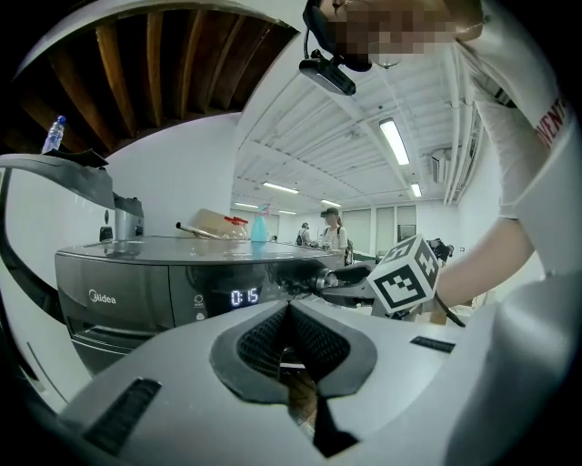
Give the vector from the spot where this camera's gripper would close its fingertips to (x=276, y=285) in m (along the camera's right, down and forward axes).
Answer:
(-0.028, 0.034, 0.108)

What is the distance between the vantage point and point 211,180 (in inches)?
57.78

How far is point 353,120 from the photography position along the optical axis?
155.9 centimetres

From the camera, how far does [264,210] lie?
0.673m

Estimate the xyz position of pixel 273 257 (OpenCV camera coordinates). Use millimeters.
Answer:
(-27, 43, 236)

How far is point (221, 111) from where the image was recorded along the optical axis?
49.10 inches

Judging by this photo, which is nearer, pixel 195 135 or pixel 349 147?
pixel 195 135

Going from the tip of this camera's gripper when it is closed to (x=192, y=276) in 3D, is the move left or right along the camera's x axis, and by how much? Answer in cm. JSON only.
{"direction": "left", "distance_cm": 13.0}

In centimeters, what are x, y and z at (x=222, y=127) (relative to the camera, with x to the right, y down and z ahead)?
(-85.6, -135.0, 141.1)

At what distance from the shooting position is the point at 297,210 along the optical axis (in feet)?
17.893

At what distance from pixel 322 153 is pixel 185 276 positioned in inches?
120.11

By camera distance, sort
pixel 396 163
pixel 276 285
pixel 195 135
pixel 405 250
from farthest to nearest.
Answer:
pixel 396 163 → pixel 195 135 → pixel 276 285 → pixel 405 250

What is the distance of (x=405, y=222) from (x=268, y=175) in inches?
196.24

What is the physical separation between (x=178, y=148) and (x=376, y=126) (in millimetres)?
2594

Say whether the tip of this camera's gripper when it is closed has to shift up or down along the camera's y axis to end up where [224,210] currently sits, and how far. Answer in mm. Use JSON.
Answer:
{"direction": "up", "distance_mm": 335}

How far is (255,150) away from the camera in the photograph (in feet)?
7.994

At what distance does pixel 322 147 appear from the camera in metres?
2.368

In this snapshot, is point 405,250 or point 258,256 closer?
point 405,250

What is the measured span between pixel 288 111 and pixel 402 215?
5.057 m

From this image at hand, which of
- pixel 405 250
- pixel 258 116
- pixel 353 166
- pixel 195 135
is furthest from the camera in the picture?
pixel 353 166

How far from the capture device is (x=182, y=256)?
0.555ft

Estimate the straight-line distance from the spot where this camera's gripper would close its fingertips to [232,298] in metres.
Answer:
0.115

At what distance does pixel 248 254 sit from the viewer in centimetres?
25.0

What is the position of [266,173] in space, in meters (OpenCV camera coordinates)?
(-0.610, -1.642, 3.598)

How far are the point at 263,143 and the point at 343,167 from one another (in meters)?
1.947

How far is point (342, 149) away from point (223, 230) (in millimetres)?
2601

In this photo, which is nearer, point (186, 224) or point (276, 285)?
point (276, 285)
